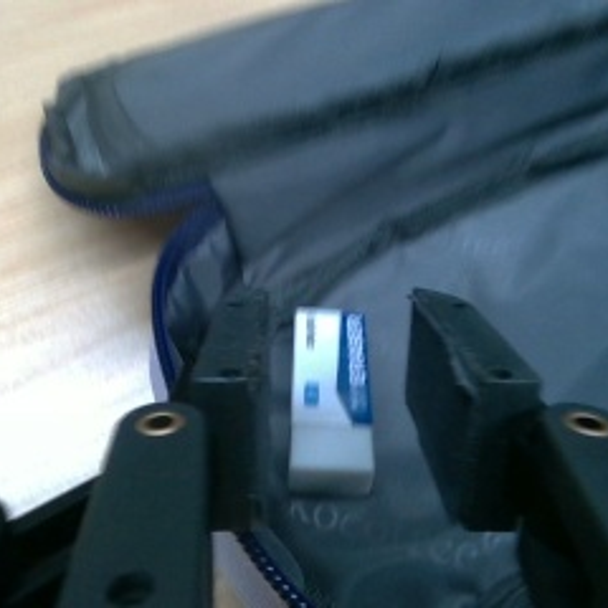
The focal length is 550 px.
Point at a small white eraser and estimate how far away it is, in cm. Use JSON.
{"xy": [333, 462], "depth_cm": 11.7}
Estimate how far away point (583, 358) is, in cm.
14.1
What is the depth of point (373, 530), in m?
0.110
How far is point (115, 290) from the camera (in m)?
0.163
